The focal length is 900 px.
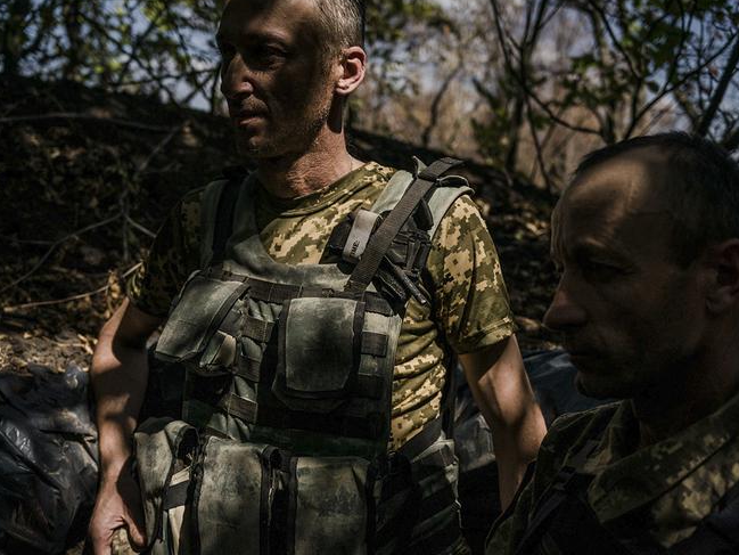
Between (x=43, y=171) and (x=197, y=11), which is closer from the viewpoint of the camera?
(x=43, y=171)

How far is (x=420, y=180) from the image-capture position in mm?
2273

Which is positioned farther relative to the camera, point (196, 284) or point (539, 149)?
point (539, 149)

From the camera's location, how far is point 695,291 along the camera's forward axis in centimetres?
130

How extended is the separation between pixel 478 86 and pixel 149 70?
10.7ft

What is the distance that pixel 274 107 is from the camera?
2.28 m

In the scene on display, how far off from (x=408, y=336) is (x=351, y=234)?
290 millimetres

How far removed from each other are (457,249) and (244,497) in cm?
78

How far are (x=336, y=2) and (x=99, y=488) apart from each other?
1.48 meters

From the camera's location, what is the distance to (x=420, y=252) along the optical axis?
7.07 feet

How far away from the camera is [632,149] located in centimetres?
138

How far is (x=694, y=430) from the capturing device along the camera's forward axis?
51.0 inches

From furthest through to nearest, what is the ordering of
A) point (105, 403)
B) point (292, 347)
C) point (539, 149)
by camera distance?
point (539, 149) → point (105, 403) → point (292, 347)

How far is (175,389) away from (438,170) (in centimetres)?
124

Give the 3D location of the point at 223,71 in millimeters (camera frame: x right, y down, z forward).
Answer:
(-382, -540, 2373)

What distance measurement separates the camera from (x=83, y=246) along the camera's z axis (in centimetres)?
472

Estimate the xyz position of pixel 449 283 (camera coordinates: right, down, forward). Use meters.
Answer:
(0.20, 0.01, 2.21)

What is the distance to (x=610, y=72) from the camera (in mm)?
5681

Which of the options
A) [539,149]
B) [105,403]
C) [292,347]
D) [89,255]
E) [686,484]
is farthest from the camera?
[539,149]

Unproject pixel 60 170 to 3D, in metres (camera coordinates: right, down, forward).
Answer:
(-1.77, -0.61, 5.20)

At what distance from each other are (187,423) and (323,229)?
2.00ft

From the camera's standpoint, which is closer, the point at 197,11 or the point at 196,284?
the point at 196,284

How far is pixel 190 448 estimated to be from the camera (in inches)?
88.7
